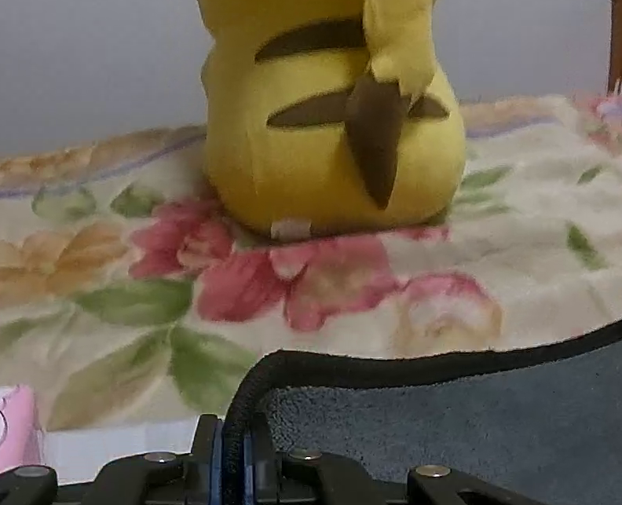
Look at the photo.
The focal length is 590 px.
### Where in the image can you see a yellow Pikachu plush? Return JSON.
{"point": [325, 64]}

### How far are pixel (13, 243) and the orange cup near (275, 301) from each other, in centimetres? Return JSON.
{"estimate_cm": null}

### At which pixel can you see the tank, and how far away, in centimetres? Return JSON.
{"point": null, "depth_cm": null}

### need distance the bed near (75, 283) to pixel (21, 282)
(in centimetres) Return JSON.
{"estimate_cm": 4.5}

